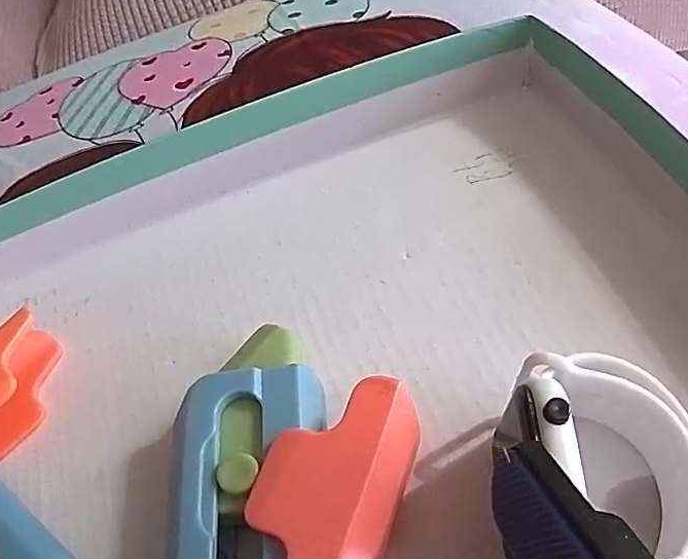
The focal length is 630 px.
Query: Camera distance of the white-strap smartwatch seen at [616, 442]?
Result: 14.9 cm
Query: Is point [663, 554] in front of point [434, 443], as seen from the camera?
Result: yes
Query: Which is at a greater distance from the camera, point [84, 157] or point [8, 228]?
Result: point [84, 157]
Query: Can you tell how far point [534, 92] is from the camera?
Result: 23.6 cm
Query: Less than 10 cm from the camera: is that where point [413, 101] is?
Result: no
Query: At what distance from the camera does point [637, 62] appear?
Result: 26.0 cm
